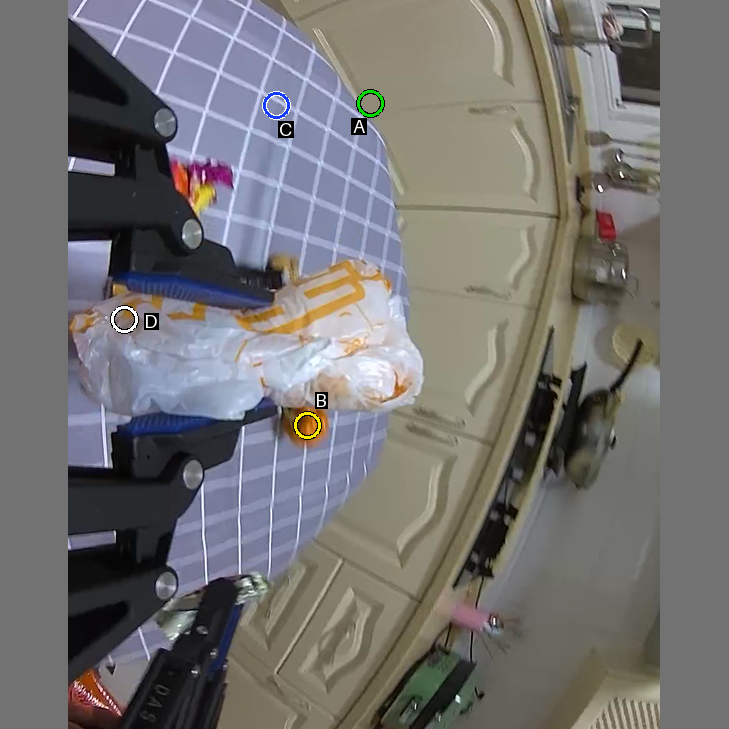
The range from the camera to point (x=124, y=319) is 96 mm.
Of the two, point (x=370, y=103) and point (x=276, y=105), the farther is point (x=370, y=103).
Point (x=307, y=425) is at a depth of 299 mm.
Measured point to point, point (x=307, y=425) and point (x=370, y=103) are 1132 mm apart.
